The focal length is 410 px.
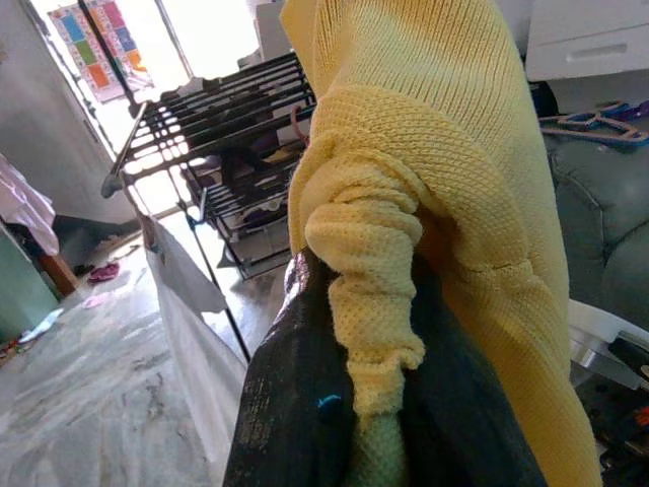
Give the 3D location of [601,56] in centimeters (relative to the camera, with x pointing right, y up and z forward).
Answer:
(61.9, 41.9, 91.0)

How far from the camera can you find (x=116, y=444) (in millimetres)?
1250

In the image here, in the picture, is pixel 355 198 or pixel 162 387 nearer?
pixel 355 198

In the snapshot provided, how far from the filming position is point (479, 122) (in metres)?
0.08

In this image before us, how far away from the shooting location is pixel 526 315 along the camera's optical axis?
8.9cm

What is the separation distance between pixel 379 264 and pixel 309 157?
0.086 ft

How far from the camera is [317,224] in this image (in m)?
0.07

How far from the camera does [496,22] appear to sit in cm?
9.7

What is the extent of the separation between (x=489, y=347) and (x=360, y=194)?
0.177 feet

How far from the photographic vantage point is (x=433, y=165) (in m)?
0.07

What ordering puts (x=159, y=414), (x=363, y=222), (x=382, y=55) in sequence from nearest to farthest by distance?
(x=363, y=222), (x=382, y=55), (x=159, y=414)

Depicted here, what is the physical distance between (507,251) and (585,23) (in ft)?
3.67

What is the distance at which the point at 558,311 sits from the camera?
9.1cm

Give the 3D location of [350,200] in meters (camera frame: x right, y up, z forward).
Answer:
(0.004, 0.007, 0.065)

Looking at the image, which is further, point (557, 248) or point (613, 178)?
point (613, 178)

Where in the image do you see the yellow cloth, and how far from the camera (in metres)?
(371, 304), 0.059 metres

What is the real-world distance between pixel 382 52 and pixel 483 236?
0.141 feet

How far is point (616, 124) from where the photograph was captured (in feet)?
2.98
